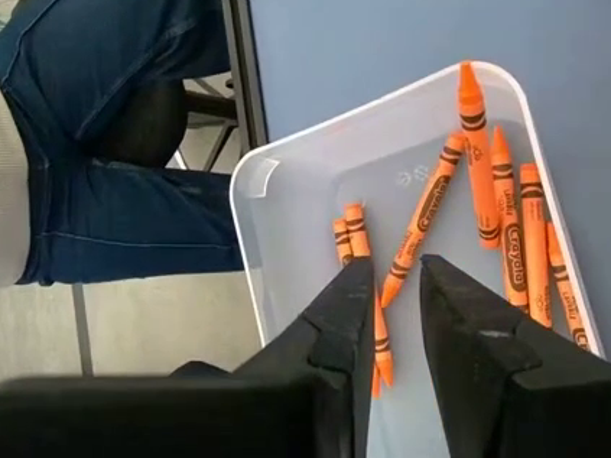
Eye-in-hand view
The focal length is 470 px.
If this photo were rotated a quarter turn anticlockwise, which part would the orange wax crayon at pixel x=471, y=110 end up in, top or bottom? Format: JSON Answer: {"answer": "top"}
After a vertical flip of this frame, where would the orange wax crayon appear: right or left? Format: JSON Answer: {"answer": "right"}
